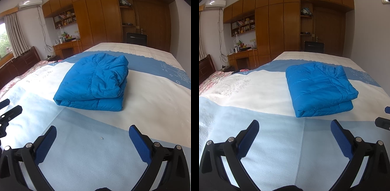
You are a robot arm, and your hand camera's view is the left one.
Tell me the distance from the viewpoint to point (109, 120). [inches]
It's roughly 9 in from the lens.

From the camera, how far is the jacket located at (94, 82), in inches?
Close to 10 in.

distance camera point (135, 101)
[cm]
That's 28 cm.

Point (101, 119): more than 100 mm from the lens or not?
Yes.

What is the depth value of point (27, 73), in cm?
About 169 cm from the camera.

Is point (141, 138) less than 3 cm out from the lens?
No.

